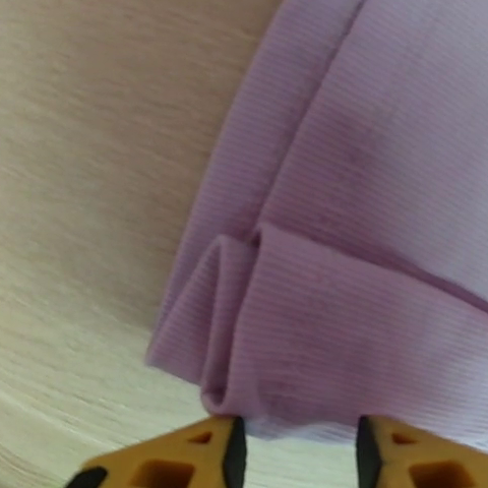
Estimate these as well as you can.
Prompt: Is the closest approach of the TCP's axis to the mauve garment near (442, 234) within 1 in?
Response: Nope

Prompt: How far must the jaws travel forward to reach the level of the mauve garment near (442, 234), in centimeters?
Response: Approx. 3.2 cm

